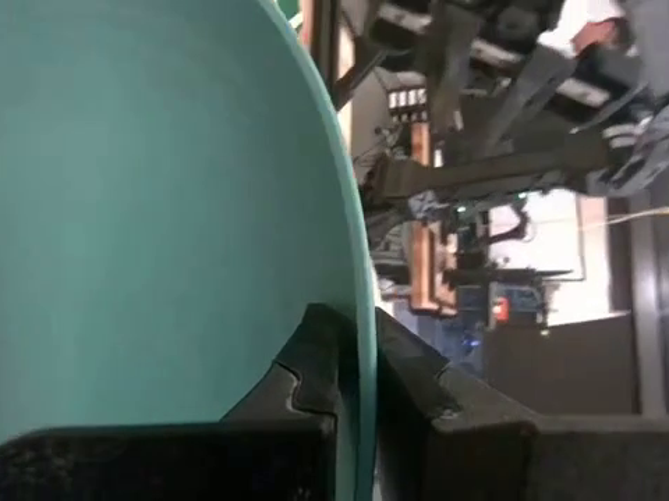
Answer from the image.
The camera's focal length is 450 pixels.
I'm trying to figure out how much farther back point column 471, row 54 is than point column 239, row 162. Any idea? About 19.7 centimetres
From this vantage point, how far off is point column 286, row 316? About 12.2 centimetres
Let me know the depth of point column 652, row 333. About 358.4 centimetres
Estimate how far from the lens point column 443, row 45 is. About 30.6 centimetres
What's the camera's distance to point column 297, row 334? About 8.6 centimetres
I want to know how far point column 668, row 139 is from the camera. About 44.7 centimetres
